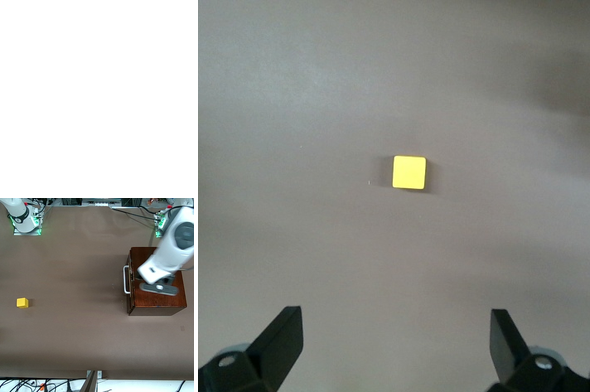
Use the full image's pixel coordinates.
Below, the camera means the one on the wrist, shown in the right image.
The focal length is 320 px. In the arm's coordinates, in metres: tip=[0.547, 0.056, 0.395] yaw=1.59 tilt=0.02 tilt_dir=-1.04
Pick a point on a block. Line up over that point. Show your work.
Block: at (409, 173)
Spot straight below the gripper: (416, 205)
Error right in the picture ~ -0.008 m
Error up in the picture ~ 0.058 m
Picture right, in the arm's axes = (cos(yaw), sin(yaw)) = (cos(1.59), sin(1.59)) = (-0.019, 1.000)
Picture up, in the arm's axes = (-sin(yaw), cos(yaw)) = (-1.000, -0.019)
Move = error right * picture right + error up * picture up = -0.008 * (-0.019, 1.000) + 0.058 * (-1.000, -0.019) = (-0.058, -0.009) m
New position = tip + move = (0.547, 0.056) + (-0.058, -0.009) = (0.489, 0.047) m
Distance to move = sqrt((-0.058)**2 + (-0.009)**2) = 0.059 m
Lined up before the move (within 0.02 m)? 0.059 >= 0.02, so no
